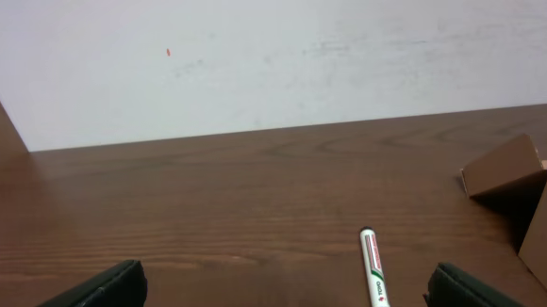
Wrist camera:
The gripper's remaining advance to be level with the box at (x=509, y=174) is 19 cm.
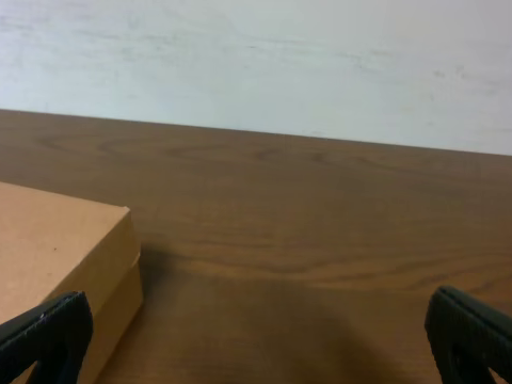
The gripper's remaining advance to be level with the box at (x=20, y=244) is 10 cm.
